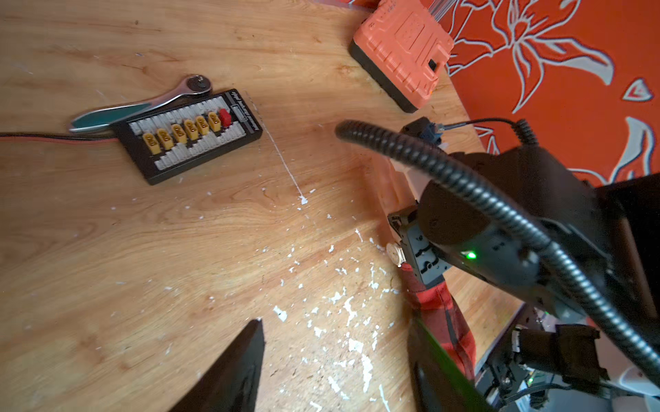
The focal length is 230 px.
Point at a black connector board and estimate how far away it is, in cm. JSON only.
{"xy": [173, 138], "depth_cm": 26.6}
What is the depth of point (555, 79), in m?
0.549
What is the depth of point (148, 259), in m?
0.235
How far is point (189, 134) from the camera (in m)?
0.271
